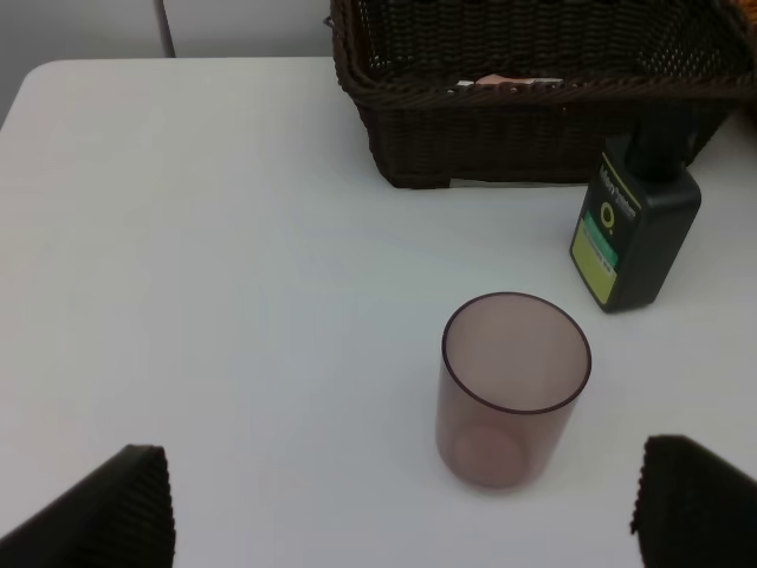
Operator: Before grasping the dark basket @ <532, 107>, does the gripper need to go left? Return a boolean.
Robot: False
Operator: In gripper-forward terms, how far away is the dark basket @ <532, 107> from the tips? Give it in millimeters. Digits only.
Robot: 372
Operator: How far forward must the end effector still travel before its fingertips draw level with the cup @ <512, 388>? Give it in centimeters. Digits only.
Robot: 24.0
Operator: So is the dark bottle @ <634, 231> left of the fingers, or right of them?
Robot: right
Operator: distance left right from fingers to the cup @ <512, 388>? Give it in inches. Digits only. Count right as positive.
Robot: 2.7
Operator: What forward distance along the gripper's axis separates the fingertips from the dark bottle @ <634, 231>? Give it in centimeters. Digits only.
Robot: 28.1
